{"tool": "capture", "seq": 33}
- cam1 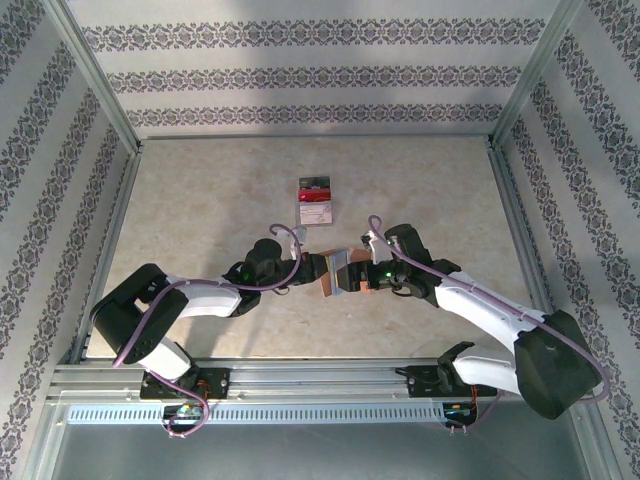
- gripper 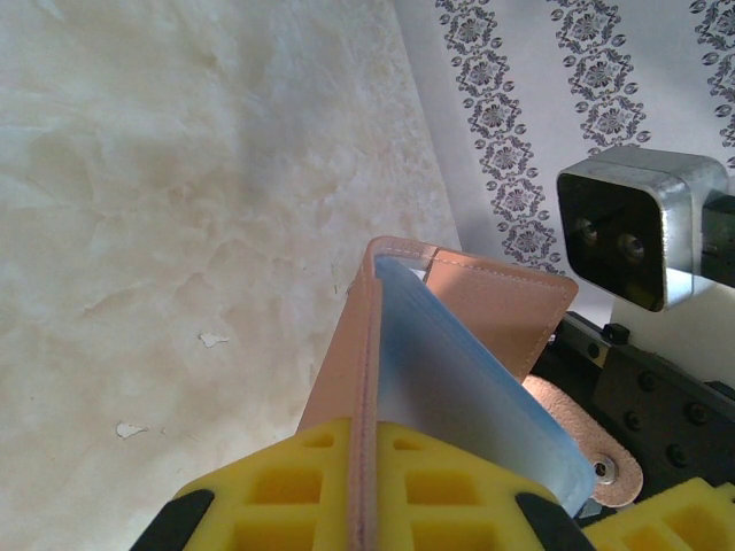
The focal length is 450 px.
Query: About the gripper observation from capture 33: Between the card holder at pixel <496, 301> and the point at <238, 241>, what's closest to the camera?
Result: the card holder at pixel <496, 301>
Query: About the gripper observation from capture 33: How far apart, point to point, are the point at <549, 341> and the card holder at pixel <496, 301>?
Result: about 4 centimeters
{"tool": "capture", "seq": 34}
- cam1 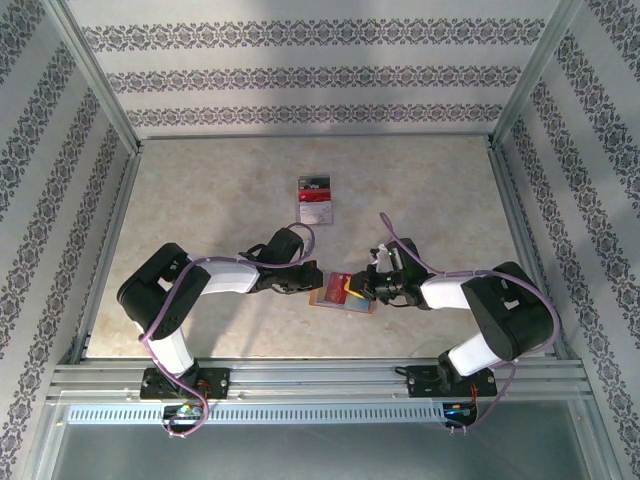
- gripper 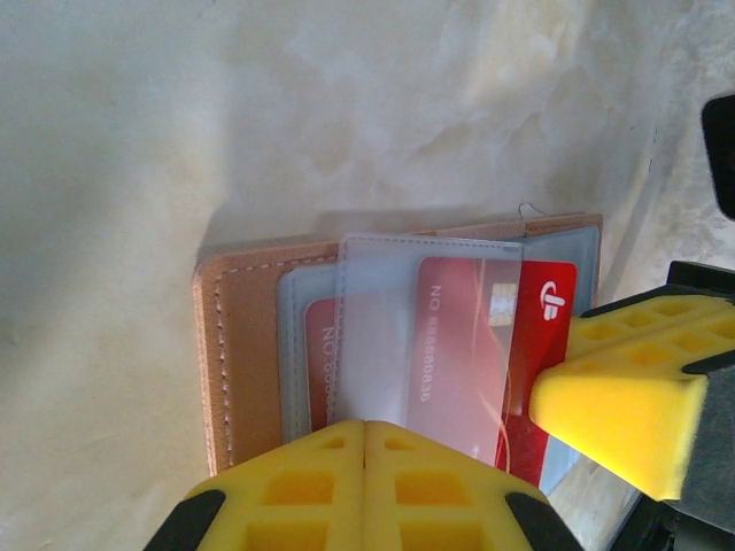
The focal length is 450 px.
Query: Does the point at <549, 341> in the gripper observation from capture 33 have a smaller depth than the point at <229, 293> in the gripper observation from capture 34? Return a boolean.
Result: false
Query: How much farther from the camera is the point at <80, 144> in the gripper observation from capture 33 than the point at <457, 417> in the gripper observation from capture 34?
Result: 6 centimeters
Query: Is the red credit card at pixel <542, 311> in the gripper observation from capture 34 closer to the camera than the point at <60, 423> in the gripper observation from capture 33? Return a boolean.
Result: true
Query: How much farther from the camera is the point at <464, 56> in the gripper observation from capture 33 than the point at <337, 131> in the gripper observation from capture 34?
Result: 53 centimeters
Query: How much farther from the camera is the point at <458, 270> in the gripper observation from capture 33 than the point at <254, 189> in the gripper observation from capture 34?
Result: 8 centimeters
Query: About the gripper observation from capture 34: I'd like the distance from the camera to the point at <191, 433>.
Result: about 8 centimeters
